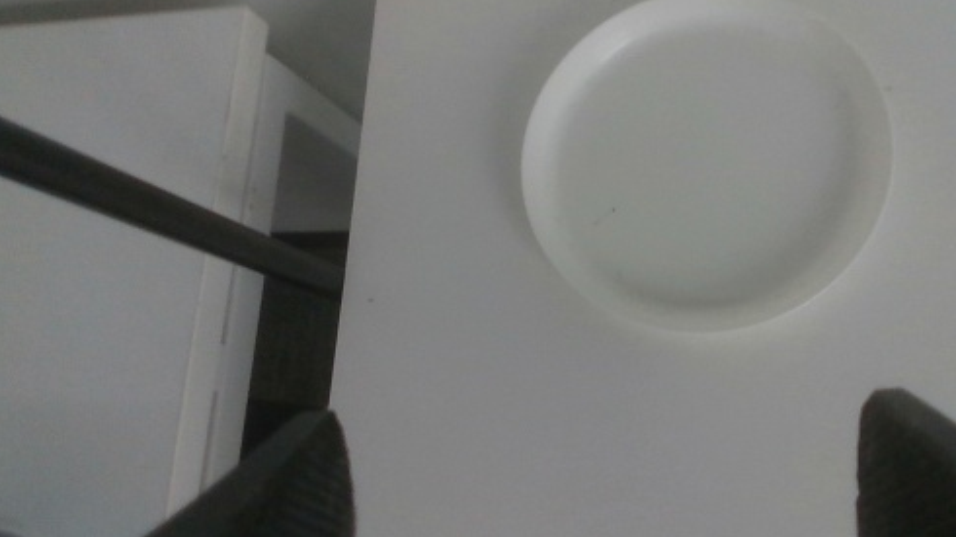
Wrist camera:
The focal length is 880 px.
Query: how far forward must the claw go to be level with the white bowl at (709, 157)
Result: 34.3 cm
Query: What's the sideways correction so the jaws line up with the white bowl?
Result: 6.3 cm right
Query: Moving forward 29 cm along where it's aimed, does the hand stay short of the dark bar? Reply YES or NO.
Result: NO
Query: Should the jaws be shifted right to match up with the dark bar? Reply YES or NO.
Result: NO
